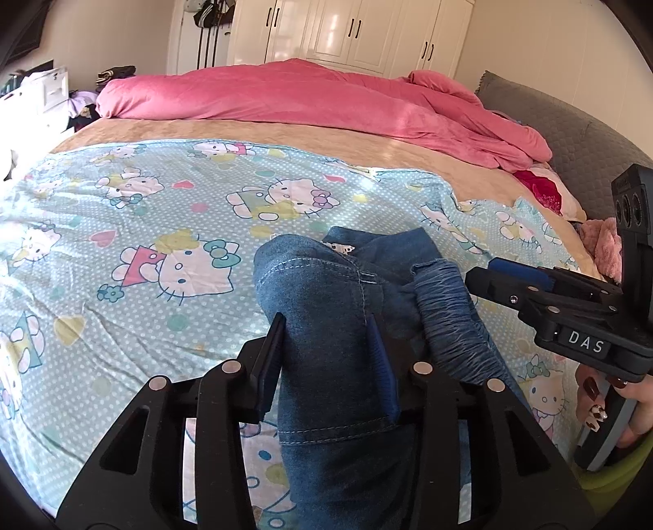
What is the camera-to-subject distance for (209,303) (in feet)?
0.577

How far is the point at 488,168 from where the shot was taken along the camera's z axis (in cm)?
76.3

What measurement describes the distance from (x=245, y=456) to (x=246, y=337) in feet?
0.272

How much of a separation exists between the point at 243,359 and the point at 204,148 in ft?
1.356

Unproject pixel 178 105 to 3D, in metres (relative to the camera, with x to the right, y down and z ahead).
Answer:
(-0.386, -0.403, 0.479)

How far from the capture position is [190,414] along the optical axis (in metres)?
0.061

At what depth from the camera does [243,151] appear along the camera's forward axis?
1.235ft

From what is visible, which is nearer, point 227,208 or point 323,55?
point 227,208

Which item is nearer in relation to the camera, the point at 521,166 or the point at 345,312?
the point at 345,312

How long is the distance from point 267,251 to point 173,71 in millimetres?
3616

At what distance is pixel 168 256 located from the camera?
19.7 centimetres

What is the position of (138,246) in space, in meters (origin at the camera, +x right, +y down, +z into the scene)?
(-0.183, -0.014, 0.196)

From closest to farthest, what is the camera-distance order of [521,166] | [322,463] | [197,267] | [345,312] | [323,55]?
[322,463]
[345,312]
[197,267]
[521,166]
[323,55]

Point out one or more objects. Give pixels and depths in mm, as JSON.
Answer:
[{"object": "bed", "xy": [285, 138], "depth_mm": 460}, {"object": "heaped pink duvet", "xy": [309, 97], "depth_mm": 555}, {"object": "cartoon-cat sheet", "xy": [122, 228], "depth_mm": 205}]

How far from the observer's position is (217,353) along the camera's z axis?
5.86 inches

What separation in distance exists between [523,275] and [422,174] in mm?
275

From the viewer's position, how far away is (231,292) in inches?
7.37

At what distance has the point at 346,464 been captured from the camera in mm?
75
